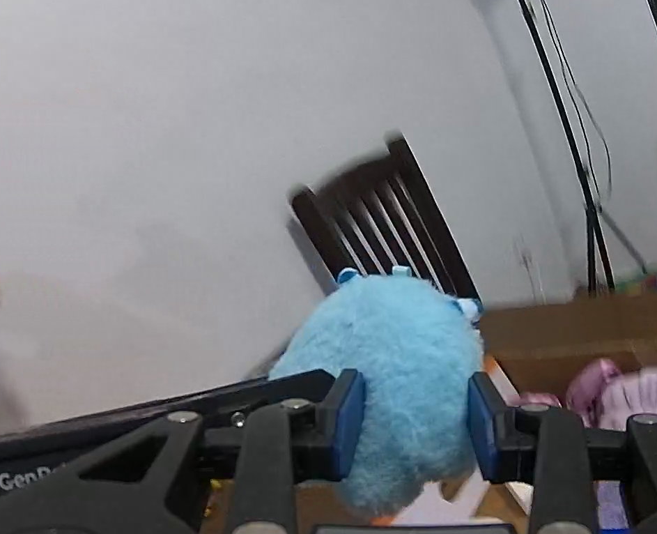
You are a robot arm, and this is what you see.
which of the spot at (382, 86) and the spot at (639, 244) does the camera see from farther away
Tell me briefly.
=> The spot at (639, 244) sits farther back.
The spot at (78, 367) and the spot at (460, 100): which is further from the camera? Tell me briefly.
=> The spot at (460, 100) is farther.
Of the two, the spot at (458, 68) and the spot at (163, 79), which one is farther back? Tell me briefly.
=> That's the spot at (458, 68).
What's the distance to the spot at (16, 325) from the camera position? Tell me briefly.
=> The depth is 0.61 metres.
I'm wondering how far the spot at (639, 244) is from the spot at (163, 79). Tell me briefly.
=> 1.71 metres or so.
